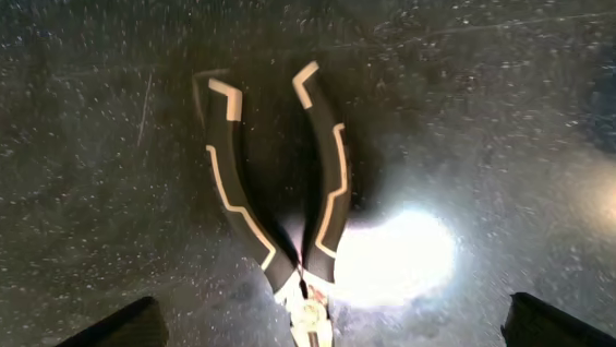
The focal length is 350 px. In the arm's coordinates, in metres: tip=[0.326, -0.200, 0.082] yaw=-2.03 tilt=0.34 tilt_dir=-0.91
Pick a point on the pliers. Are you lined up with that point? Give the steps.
Pliers: pixel (234, 182)
Where the gripper would land: (315, 254)
Offset right in the picture ~ -0.033 m
Offset up in the picture ~ 0.030 m
Picture right, in the arm's axes = (cos(yaw), sin(yaw)) = (cos(-2.03), sin(-2.03)) = (-0.443, -0.896)
Picture up, in the arm's axes = (-sin(yaw), cos(yaw)) = (0.896, -0.443)
Move = offset right * picture right + offset up * picture up = -0.033 * (-0.443, -0.896) + 0.030 * (0.896, -0.443) = (0.041, 0.016) m
New position = tip + move = (0.326, -0.200) + (0.041, 0.016) = (0.367, -0.184) m
Length of the move = sqrt(0.041**2 + 0.016**2) = 0.044 m
Lined up (within 0.02 m)? 0.044 >= 0.02, so no
